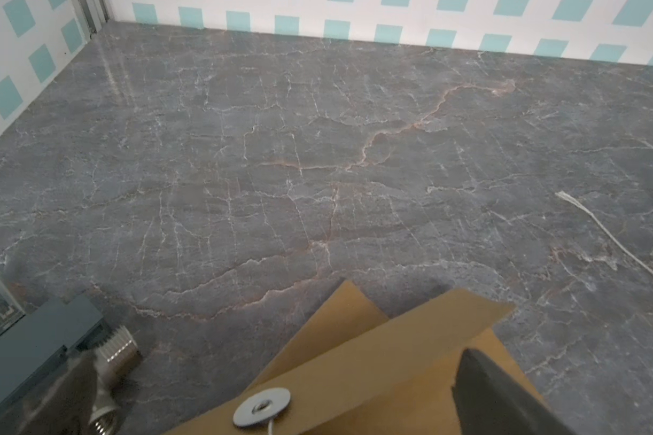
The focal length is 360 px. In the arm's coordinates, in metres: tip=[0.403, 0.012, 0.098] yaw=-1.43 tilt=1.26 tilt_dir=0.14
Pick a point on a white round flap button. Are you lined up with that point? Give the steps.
White round flap button: pixel (265, 403)
Spot straight below the gripper: (276, 425)
Gap right in the picture: about -0.005 m
Gap up in the picture: about 0.010 m
Picture right, in the arm's axes = (cos(yaw), sin(yaw)) = (cos(-1.43), sin(-1.43)) = (0.140, -0.990)
Picture up, in the arm's axes = (-sin(yaw), cos(yaw)) = (0.990, 0.140)
Move = gap right * picture right + gap up * picture up = -0.005 * (0.140, -0.990) + 0.010 * (0.990, 0.140) = (0.009, 0.006) m
Target = tip + move = (0.403, 0.012) + (0.009, 0.006) = (0.412, 0.018) m
Distance to move = sqrt(0.009^2 + 0.006^2) = 0.011 m
Lined up (within 0.02 m)? 0.011 < 0.02, so yes
